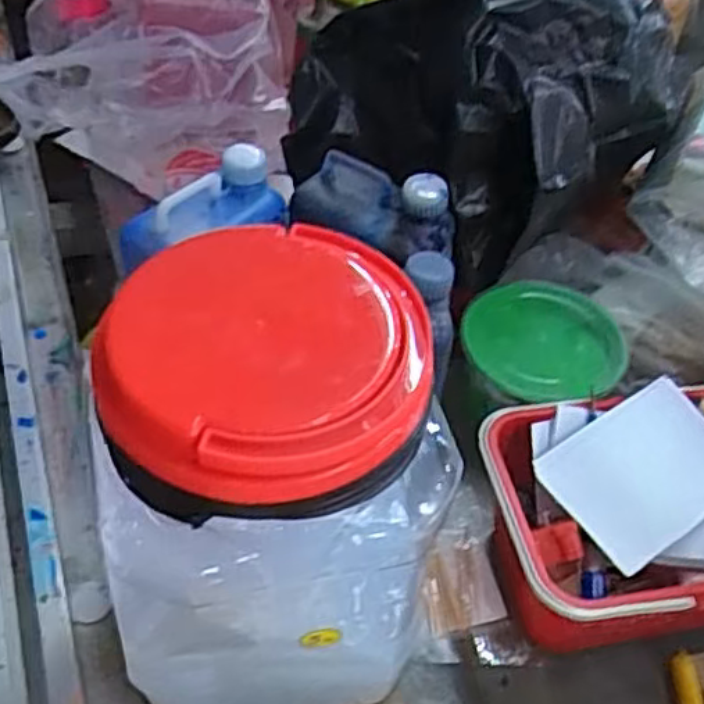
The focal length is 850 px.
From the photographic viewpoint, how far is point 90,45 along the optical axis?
0.750m

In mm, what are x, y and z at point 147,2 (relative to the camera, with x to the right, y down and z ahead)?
(-182, -312, 758)

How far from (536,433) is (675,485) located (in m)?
0.084

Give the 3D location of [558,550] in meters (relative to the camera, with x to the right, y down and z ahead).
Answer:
(0.117, 0.112, 0.484)

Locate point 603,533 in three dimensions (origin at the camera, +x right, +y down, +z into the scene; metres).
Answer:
(0.143, 0.103, 0.485)

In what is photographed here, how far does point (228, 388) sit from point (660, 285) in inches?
16.30

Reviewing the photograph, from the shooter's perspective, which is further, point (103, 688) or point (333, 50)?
point (333, 50)

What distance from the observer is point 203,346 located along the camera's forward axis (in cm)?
33.6

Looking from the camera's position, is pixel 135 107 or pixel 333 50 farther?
pixel 135 107

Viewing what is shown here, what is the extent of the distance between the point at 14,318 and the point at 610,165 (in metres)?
0.459

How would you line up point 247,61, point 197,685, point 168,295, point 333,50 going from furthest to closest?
point 247,61 > point 333,50 > point 197,685 > point 168,295

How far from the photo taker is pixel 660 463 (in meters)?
0.502

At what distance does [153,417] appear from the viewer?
1.017 feet

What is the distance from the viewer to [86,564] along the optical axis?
1.735 ft

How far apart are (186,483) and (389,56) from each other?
0.401 metres

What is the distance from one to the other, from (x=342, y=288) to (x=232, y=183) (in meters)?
0.230

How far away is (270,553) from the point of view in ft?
1.133

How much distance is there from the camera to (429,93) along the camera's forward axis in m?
0.589

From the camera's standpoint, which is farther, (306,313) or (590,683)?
(590,683)

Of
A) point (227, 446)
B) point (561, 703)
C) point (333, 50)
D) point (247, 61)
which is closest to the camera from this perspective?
point (227, 446)

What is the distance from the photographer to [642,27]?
1.872ft

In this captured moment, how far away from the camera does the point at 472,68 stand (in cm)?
52.6

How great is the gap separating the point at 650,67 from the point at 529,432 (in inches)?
10.93
